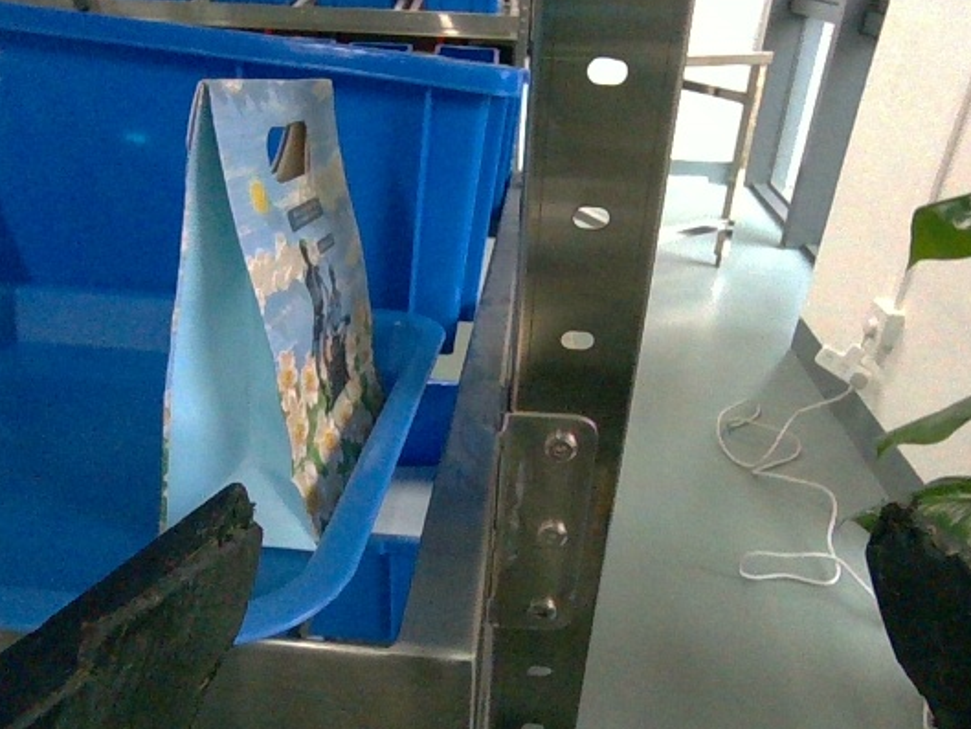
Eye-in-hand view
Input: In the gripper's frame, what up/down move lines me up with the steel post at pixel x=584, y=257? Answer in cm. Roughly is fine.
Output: down: 4 centimetres
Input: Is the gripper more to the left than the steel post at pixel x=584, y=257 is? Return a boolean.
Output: true
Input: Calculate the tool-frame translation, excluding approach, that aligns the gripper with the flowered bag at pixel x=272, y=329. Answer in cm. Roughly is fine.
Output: left: 8 centimetres, down: 4 centimetres
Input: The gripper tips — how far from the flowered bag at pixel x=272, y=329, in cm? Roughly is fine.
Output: 15 centimetres
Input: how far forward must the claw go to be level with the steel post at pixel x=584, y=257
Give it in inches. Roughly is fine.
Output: 7 inches
